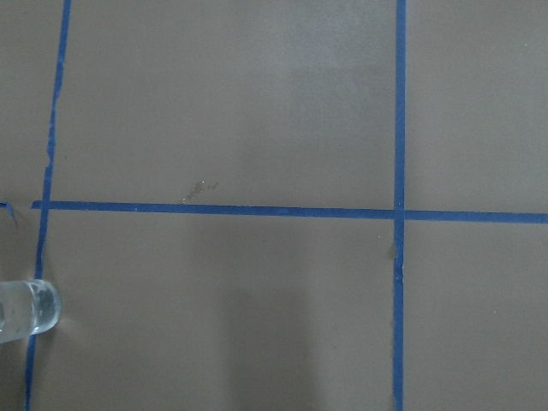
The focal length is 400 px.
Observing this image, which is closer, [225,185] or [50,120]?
[225,185]

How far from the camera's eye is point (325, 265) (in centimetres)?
41.8

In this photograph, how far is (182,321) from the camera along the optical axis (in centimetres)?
43.0

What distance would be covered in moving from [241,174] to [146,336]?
8.09 inches

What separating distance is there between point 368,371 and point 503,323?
14.2 centimetres

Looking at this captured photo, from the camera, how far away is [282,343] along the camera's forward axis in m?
0.41

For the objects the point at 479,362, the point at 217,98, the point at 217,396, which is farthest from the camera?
the point at 217,98

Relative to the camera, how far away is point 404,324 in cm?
40.2

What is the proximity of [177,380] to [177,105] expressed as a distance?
0.30 metres

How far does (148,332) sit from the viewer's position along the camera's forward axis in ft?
1.42

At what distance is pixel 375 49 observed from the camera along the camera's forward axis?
43.5 cm

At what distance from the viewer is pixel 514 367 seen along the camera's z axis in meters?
0.39

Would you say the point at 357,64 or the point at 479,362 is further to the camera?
the point at 357,64

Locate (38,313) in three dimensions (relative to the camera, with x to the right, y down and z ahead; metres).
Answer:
(-0.251, 0.116, 0.418)

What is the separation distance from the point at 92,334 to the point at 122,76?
29.9cm

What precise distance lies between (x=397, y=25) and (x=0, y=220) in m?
0.51

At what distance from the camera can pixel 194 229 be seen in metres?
0.44

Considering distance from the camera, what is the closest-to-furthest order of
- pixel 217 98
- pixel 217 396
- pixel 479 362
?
pixel 479 362 → pixel 217 396 → pixel 217 98

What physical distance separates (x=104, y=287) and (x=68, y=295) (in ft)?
0.15

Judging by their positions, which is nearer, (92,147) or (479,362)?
(479,362)

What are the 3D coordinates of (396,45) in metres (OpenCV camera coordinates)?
(0.132, -0.173, 0.433)

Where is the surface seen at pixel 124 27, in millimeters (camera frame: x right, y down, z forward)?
(-181, -213, 477)

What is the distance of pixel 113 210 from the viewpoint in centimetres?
45.4
